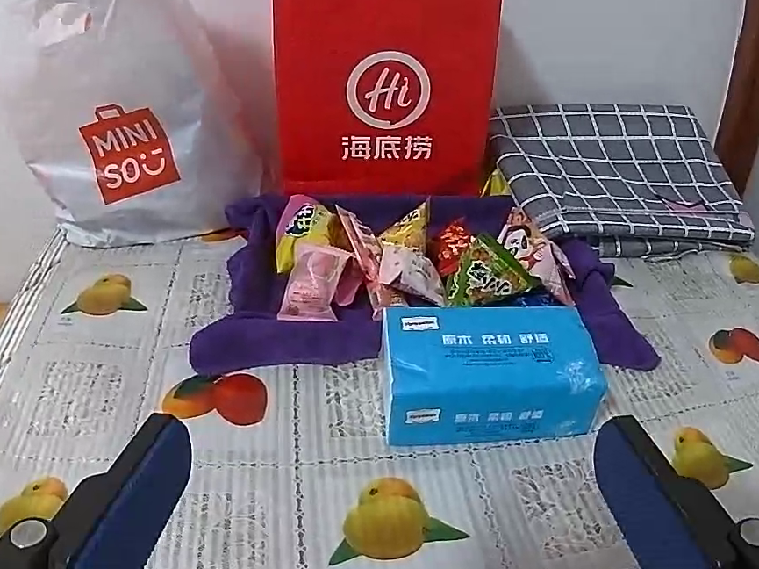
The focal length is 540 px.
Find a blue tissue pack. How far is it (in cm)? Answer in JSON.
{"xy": [462, 373], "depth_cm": 34.4}
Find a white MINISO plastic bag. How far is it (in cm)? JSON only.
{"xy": [121, 107], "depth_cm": 44.0}
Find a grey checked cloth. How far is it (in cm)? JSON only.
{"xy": [628, 179], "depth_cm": 61.1}
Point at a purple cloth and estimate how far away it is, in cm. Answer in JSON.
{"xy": [248, 337], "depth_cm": 40.1}
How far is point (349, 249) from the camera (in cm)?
49.0
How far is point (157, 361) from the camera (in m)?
0.410
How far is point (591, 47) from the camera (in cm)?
64.5
